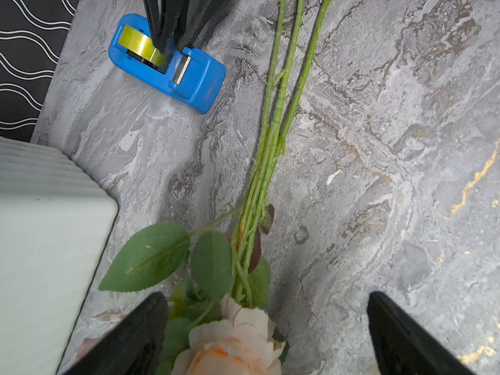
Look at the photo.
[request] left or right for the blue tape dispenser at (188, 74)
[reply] left
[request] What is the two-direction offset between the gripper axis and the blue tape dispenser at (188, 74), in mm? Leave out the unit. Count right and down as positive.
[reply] -71, -58
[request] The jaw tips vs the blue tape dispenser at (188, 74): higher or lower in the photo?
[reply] lower
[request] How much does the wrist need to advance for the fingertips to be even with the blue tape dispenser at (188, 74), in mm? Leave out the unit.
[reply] 153
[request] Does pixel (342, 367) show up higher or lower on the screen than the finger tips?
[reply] lower
